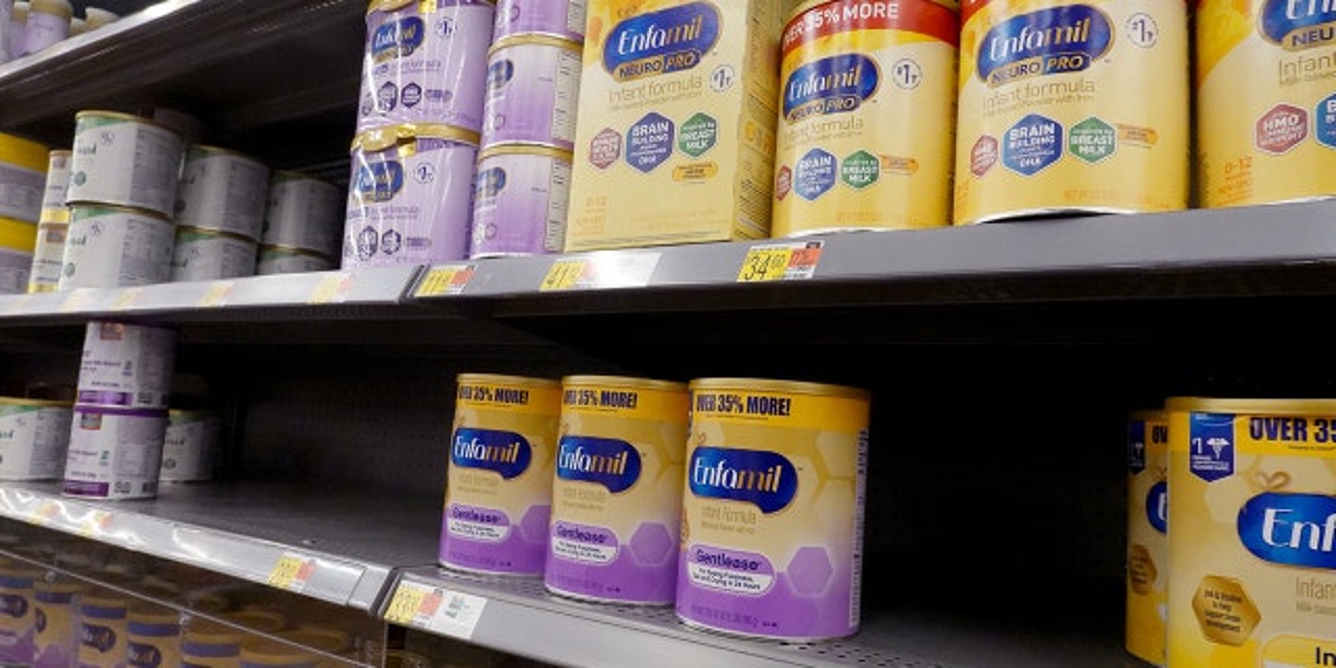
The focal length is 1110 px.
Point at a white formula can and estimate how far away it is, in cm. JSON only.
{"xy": [124, 161], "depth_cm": 118.2}
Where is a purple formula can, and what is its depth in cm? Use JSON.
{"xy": [410, 197], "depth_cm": 89.5}
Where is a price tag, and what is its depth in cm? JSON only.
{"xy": [435, 610], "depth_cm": 76.7}
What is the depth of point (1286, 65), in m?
0.558
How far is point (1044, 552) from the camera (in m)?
0.908
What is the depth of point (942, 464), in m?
0.965
